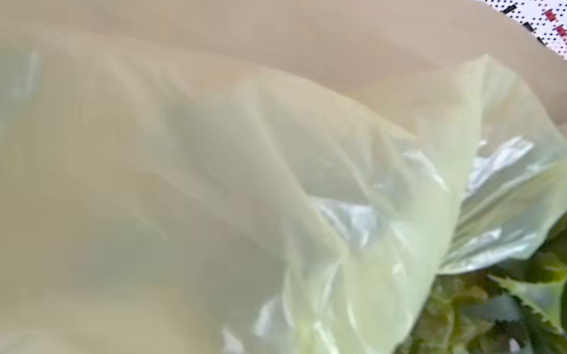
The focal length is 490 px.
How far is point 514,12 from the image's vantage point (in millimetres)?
595

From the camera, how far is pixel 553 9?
0.582m

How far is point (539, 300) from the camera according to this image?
139 millimetres

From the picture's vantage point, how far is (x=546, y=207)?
0.448 feet
